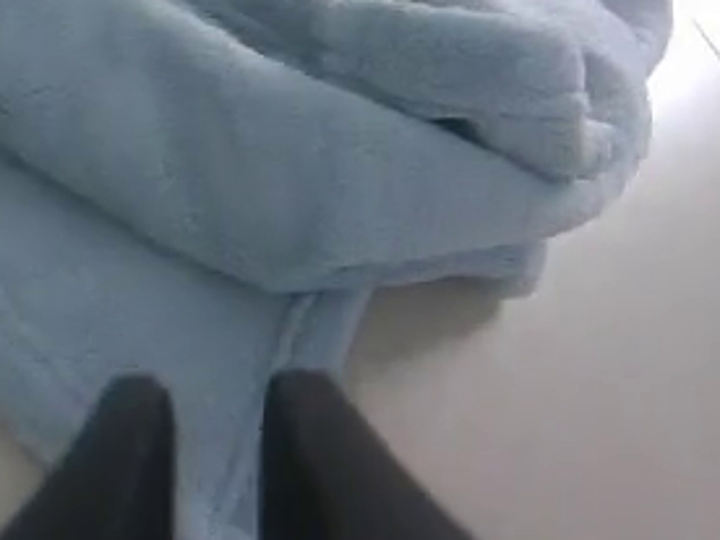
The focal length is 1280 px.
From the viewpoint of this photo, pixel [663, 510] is 18 inches away.
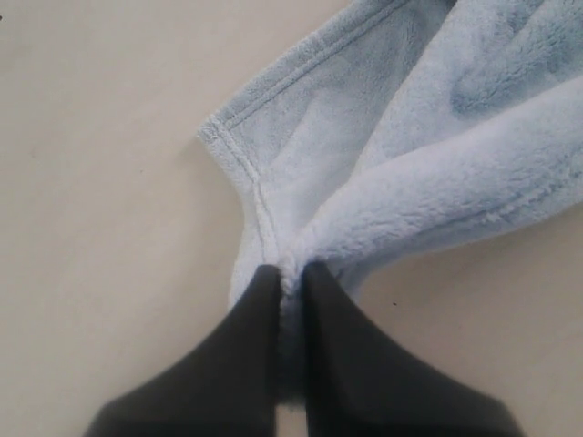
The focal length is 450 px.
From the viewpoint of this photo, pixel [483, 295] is 11 inches away.
